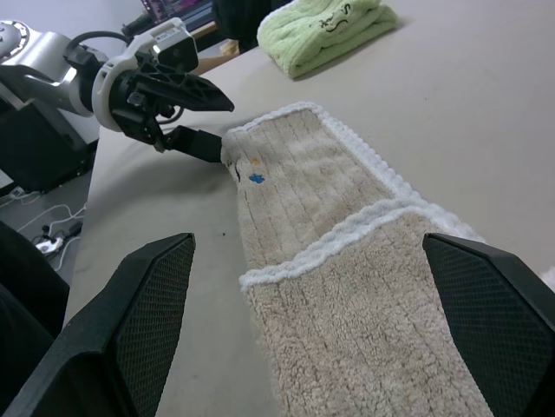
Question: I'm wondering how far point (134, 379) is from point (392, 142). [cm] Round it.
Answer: 24 cm

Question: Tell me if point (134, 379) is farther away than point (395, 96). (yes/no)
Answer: No

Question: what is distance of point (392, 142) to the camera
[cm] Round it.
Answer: 25 cm

